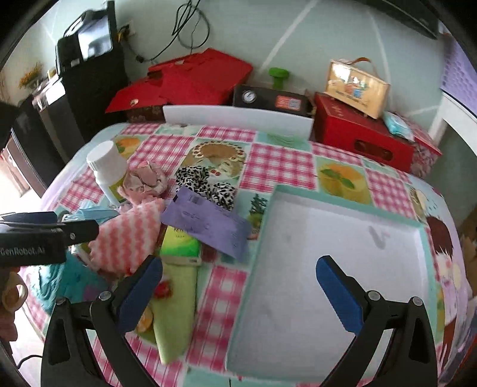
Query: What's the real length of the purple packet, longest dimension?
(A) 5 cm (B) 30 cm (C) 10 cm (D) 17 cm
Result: C
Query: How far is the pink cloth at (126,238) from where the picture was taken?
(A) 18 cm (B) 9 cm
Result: A
